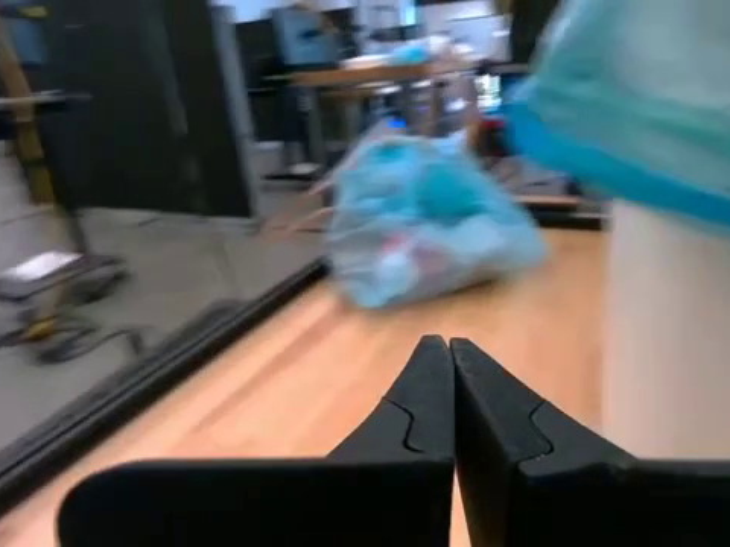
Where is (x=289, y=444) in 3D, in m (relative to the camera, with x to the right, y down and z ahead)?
(-0.053, 0.123, 0.359)

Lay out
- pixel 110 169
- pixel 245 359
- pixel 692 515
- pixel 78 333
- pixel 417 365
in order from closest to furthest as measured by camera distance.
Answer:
pixel 692 515 < pixel 417 365 < pixel 245 359 < pixel 78 333 < pixel 110 169

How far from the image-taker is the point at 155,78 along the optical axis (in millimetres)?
3416

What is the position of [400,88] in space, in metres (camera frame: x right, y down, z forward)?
(0.188, -0.947, 2.528)

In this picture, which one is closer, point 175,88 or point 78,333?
point 78,333

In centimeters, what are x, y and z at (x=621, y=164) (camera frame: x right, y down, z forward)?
(8.7, -3.7, 16.0)

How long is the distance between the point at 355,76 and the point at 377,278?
2274 mm

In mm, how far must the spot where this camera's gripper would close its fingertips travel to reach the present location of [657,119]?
113

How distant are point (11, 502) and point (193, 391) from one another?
137 millimetres

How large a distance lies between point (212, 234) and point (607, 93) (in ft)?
11.86

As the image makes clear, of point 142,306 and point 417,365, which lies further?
point 142,306

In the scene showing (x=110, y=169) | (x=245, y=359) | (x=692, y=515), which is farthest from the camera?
(x=110, y=169)

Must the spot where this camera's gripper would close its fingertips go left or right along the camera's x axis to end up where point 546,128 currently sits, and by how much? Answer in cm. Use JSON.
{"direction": "right", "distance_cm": 4.6}

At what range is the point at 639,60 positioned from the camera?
6.18 inches

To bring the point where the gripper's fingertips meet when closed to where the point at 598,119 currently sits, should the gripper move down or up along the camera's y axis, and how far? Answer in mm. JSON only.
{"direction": "up", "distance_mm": 74}

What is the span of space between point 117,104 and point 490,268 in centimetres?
376.6

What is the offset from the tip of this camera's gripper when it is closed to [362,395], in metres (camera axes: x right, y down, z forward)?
(-0.021, 0.079, 0.291)

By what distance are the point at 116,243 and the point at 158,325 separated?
4.943 ft

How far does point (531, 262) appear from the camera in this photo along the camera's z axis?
0.56m

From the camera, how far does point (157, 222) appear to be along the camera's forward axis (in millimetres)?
3895

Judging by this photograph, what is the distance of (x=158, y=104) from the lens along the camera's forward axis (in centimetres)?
349.2

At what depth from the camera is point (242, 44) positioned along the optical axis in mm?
4442

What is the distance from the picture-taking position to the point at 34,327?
2374mm

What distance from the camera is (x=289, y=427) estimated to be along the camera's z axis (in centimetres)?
37.5

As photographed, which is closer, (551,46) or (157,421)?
(551,46)

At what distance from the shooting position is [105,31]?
3400 millimetres

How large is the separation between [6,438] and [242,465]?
2.06 metres
